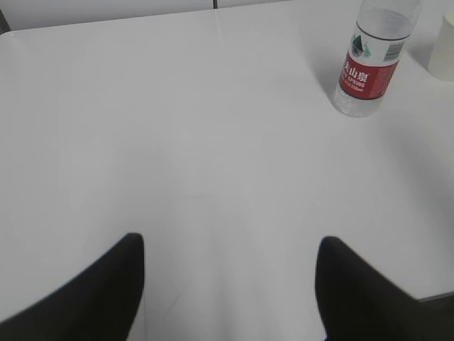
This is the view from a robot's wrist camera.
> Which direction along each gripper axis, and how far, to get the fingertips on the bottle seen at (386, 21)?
right by 16.2 centimetres, up by 7.4 centimetres, forward by 29.3 centimetres
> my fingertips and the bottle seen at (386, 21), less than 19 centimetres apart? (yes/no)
no
